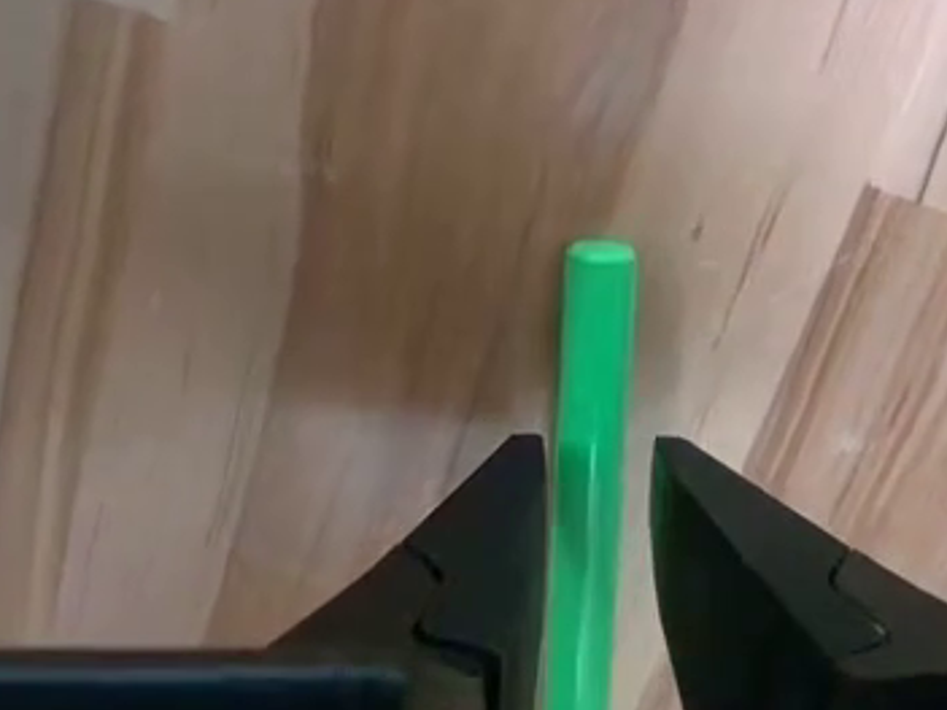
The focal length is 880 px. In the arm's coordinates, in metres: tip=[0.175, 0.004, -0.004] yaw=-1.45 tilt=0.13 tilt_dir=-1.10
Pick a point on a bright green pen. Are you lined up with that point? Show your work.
Bright green pen: at (594, 376)
Going straight down, the gripper lands at: (600, 452)
Gap right in the picture ≈ -0.001 m
Gap up in the picture ≈ 0.010 m
Picture right, in the arm's axes = (cos(yaw), sin(yaw)) = (cos(-1.45), sin(-1.45)) = (0.121, -0.993)
Picture up, in the arm's axes = (-sin(yaw), cos(yaw)) = (0.993, 0.121)
Move = gap right × picture right + gap up × picture up = -0.001 × (0.121, -0.993) + 0.010 × (0.993, 0.121) = (0.010, 0.002) m
New position = tip + move = (0.175, 0.004) + (0.010, 0.002) = (0.185, 0.006) m
Length of the move = √(0.010² + 0.002²) = 0.010 m
Lined up (within 0.02 m)? 0.010 < 0.02, so yes
